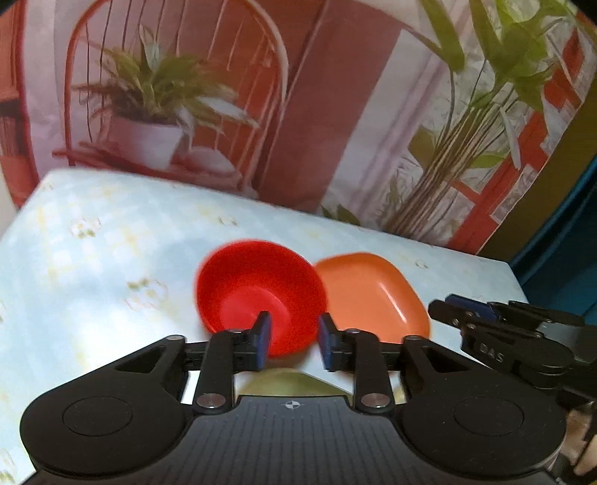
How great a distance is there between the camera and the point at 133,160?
1.432ft

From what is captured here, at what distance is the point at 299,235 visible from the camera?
0.40 meters

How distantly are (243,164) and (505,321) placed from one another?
441 mm

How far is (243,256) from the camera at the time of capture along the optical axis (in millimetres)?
276

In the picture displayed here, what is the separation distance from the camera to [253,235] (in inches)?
14.56

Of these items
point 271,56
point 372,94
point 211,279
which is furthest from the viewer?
point 372,94

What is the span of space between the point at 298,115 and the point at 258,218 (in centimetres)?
17.0

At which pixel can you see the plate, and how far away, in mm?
(373, 295), 344 mm

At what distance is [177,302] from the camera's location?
0.888 ft

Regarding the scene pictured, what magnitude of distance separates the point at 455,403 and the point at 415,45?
1.394 feet

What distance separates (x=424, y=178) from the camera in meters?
0.45

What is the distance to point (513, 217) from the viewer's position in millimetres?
485

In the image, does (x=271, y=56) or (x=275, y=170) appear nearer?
(x=271, y=56)

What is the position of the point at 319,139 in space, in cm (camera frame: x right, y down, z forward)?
(4.3, -17.9, 41.9)

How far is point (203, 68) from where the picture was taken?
329mm

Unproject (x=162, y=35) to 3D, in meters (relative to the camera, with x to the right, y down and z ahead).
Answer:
(-0.190, -0.316, 0.282)

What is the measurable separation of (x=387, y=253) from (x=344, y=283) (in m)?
0.13

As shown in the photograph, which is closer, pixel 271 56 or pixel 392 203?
pixel 271 56
